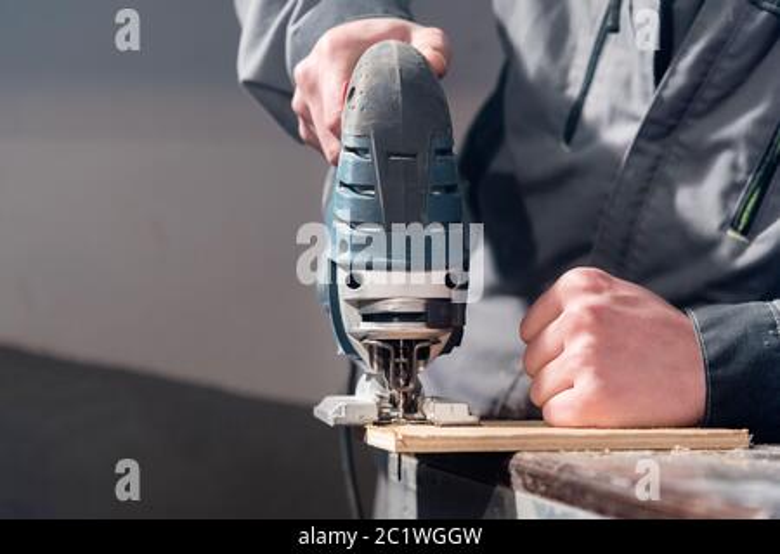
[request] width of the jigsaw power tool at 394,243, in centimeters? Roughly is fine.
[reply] 7 centimetres
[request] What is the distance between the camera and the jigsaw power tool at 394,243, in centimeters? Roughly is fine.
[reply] 106 centimetres
